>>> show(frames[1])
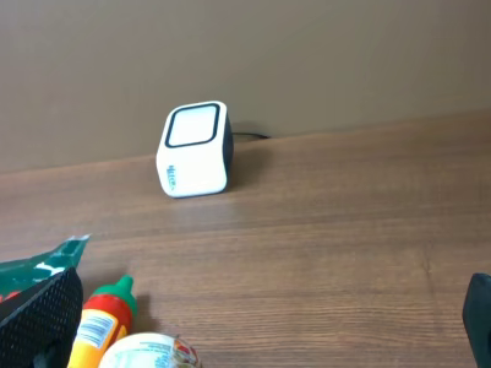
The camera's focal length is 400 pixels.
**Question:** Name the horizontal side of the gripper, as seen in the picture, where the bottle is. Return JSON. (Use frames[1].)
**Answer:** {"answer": "left"}

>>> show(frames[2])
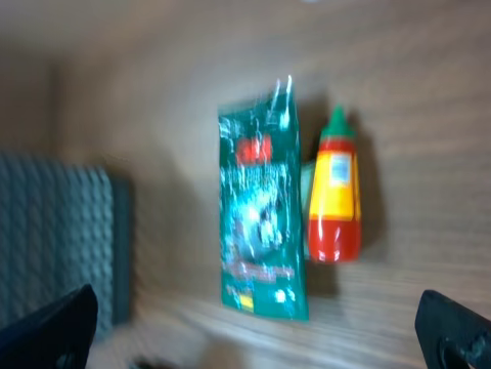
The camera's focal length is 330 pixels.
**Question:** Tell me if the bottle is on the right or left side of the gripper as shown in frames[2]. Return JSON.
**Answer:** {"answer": "right"}

